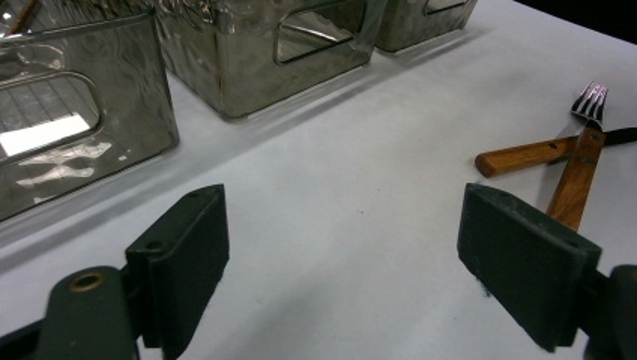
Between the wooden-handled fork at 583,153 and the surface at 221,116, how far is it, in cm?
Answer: 23.5 cm
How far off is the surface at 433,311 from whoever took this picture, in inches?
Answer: 5.7 in
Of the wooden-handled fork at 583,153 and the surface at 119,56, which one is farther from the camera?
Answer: The wooden-handled fork at 583,153
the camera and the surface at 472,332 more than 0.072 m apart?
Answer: Yes
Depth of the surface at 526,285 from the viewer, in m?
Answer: 0.068 m
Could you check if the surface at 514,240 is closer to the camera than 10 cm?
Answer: Yes
